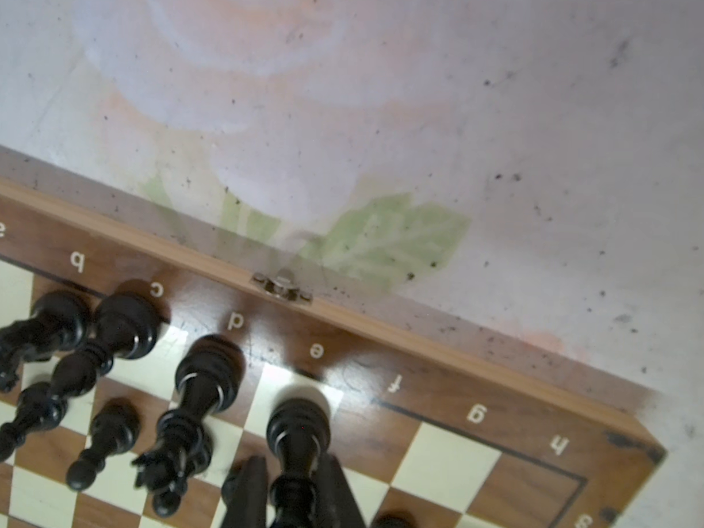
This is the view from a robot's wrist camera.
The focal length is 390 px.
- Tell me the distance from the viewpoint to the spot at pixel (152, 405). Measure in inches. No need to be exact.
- 5 in from the camera.
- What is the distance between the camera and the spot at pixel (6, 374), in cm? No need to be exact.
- Its depth is about 8 cm.
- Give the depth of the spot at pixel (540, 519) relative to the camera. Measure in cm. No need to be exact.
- The depth is 14 cm.
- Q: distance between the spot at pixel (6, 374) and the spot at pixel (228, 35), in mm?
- My estimate is 101 mm.
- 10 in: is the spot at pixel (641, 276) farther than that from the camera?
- No.
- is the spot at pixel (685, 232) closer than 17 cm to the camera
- Yes.
